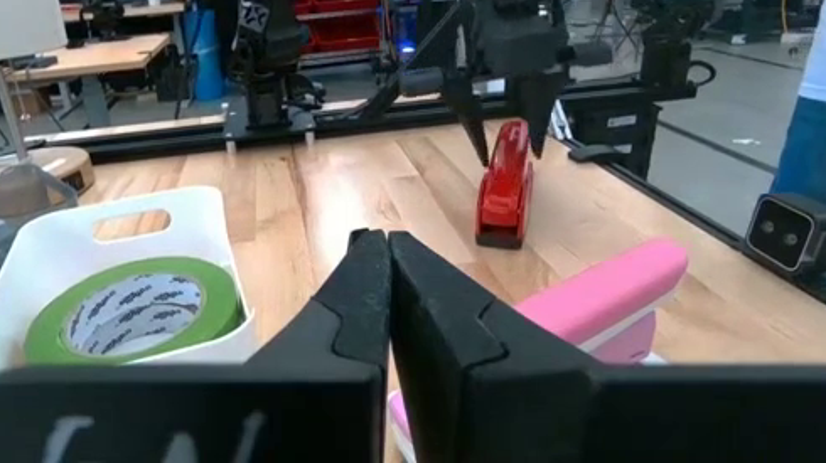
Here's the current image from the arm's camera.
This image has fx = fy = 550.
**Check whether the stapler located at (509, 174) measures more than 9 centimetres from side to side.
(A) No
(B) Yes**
(A) No

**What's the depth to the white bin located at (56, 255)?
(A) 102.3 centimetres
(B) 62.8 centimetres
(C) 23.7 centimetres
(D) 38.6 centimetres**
(D) 38.6 centimetres

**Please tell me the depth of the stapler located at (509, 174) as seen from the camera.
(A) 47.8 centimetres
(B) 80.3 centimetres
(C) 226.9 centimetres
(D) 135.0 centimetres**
(A) 47.8 centimetres

